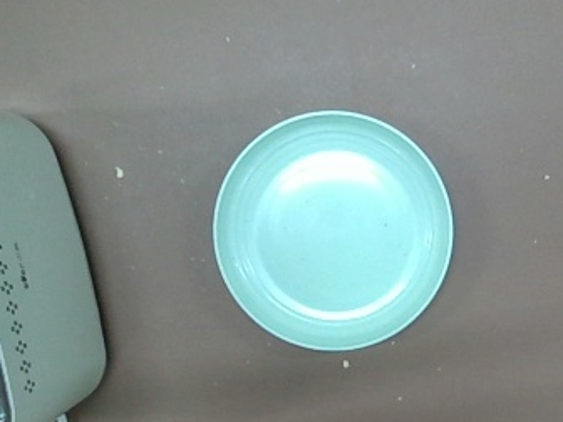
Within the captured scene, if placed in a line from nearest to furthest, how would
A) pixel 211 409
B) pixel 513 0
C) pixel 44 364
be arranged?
1. pixel 44 364
2. pixel 513 0
3. pixel 211 409

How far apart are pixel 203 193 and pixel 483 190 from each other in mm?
241

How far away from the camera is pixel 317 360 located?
56.9 centimetres

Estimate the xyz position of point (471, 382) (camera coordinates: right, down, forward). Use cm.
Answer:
(17.0, 15.4, 55.4)

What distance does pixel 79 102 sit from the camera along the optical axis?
58.8 cm

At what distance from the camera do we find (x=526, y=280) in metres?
0.547

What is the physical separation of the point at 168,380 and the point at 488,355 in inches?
11.28

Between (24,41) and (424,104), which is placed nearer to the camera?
(424,104)

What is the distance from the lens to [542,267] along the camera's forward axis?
1.789 feet

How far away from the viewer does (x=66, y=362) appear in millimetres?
499

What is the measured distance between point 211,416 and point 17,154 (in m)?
0.265

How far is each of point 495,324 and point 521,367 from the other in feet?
0.157

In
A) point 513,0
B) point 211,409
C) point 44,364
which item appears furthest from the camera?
point 211,409

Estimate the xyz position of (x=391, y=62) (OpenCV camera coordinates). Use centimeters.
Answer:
(9.4, -12.4, 55.8)

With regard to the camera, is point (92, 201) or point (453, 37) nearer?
point (453, 37)

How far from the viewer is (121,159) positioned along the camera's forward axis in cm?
58.5

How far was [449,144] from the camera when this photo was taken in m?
0.553

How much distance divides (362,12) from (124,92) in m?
0.210

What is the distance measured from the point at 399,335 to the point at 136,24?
0.343m

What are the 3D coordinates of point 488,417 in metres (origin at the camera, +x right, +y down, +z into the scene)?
(0.186, 0.187, 0.553)

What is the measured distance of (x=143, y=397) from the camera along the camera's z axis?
1.927 ft

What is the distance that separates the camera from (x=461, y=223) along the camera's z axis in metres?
0.553

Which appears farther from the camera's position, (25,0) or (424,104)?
(25,0)
